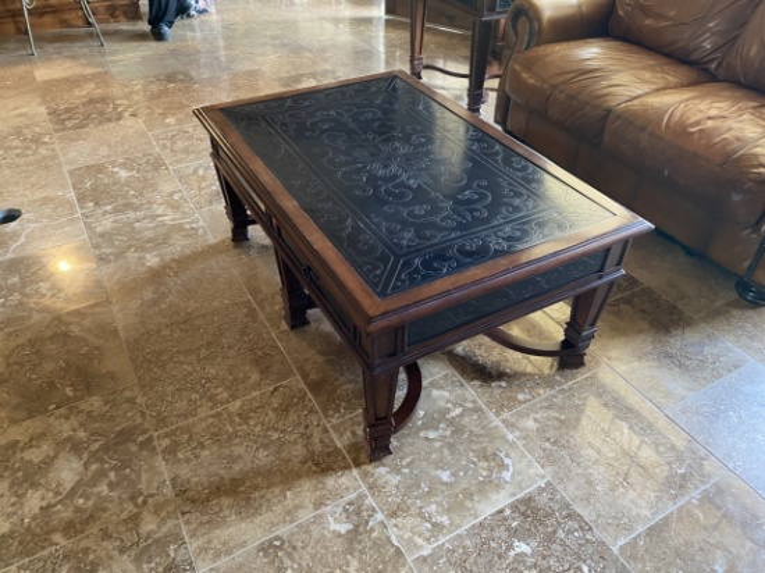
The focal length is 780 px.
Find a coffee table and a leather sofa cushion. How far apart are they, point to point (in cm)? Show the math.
Coffee table: at (412, 226), depth ≈ 165.7 cm
Leather sofa cushion: at (591, 81), depth ≈ 244.2 cm
Difference in the image plane ≈ 78.9 cm
Depth difference = 244.2 − 165.7 = 78.5 cm
Straight-line distance = √(difference in the image plane² + depth difference²) = √(78.9² + 78.5²) = 111.3 cm
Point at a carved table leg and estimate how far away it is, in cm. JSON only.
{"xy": [384, 408], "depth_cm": 168.1}
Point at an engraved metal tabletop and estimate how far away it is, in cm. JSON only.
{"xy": [408, 182], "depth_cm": 179.6}
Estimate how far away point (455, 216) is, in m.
1.688
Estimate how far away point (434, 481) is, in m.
1.737
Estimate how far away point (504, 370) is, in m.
1.992
